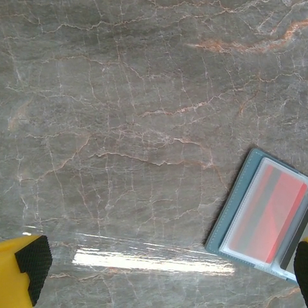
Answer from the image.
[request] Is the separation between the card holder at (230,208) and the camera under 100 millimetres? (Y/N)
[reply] N
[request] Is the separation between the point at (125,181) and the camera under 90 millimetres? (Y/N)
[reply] N
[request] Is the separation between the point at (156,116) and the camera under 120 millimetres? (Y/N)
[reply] N
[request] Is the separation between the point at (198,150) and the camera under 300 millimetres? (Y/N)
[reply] Y
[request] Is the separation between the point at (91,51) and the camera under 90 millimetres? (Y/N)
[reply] N
